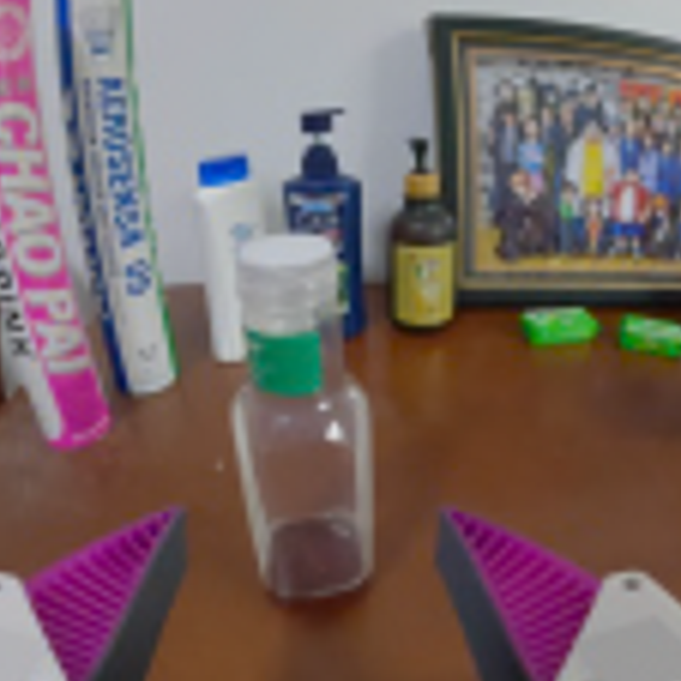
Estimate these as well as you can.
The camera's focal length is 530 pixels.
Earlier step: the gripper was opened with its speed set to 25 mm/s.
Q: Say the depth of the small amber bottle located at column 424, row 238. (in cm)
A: It's 51.2 cm away.
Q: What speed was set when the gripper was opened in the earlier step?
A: The gripper speed was set to 25 mm/s.
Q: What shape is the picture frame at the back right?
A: The picture frame is rectangular.
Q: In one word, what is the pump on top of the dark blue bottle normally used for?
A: Dispensing
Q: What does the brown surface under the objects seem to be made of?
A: Polished wood
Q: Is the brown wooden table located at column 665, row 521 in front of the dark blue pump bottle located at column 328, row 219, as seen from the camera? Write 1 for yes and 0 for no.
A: 1
